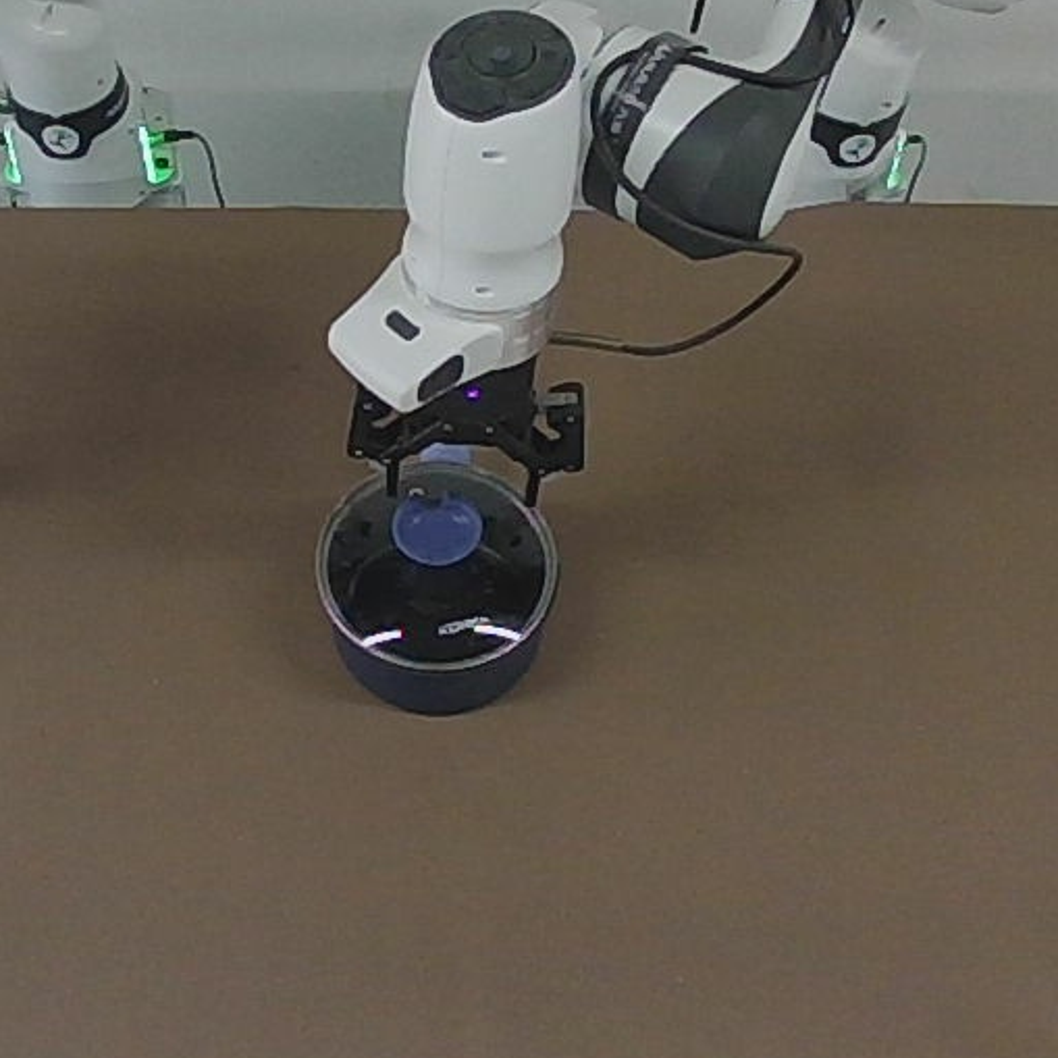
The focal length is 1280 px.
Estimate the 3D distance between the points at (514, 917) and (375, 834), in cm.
10.9
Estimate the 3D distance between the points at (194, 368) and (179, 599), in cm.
23.3
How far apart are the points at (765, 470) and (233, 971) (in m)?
0.57
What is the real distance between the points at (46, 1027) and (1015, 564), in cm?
78.4
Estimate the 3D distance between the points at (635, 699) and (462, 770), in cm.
14.0
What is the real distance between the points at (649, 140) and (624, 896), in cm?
50.7
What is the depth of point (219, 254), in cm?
120.6
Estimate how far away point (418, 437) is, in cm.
79.4
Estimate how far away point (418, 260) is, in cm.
66.9
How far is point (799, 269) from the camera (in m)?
1.20
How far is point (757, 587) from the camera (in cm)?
99.9
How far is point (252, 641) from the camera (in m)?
0.97
